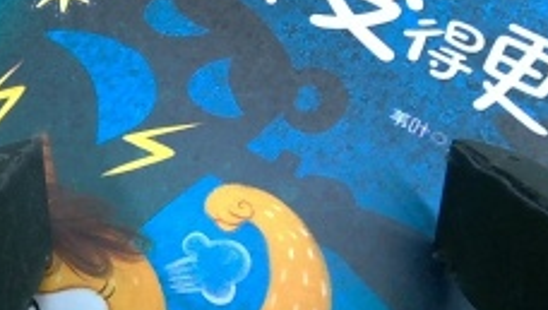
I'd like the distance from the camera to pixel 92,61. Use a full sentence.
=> Pixel 92,61 has a depth from the camera of 11.9cm.
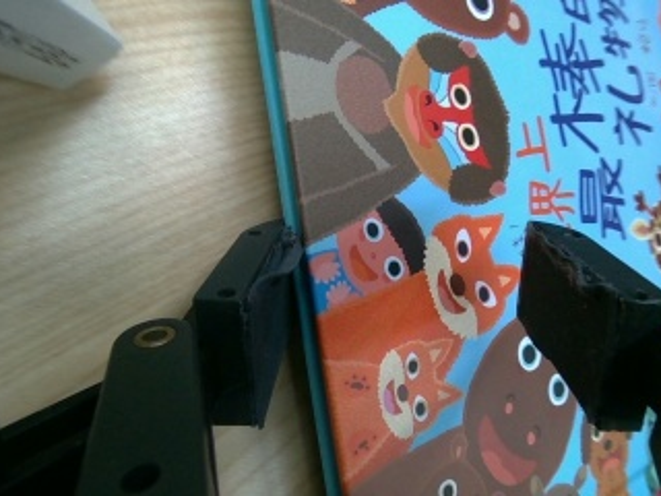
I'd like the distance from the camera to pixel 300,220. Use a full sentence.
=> Pixel 300,220 has a depth from the camera of 9.0cm.
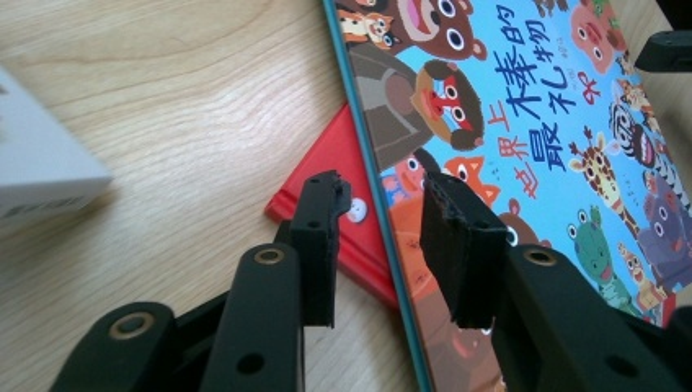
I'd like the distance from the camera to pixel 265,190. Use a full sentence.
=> Pixel 265,190 has a depth from the camera of 13.4cm.
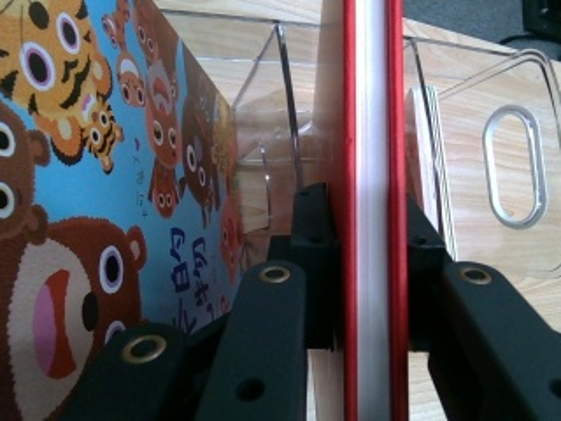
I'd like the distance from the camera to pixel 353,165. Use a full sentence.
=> Pixel 353,165 has a depth from the camera of 7.4cm.
